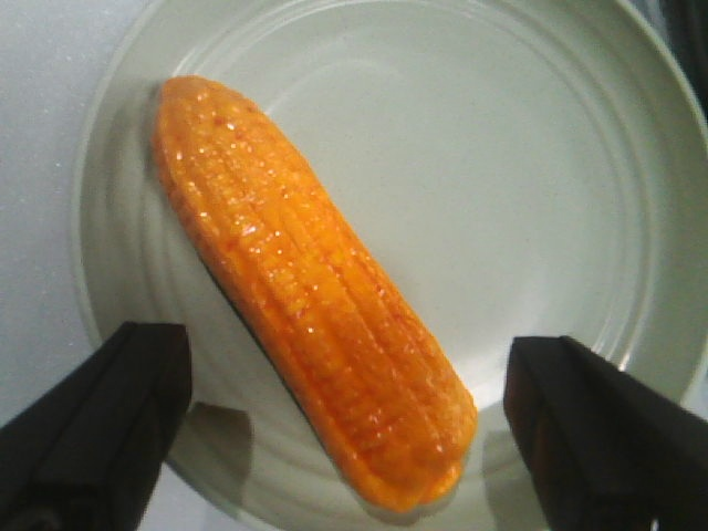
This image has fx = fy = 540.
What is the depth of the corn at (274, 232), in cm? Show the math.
True span ≈ 13.4 cm
Edge pixels: (175, 78), (445, 494)
Span in the image = √((445 − 175)² + (494 − 78)²) = 496 px
Depth = focal length × true span / span in the image = 540 × 13.4 / 496 = 14.6 cm
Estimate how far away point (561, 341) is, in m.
0.10
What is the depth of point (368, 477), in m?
0.14
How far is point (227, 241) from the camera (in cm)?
13.7
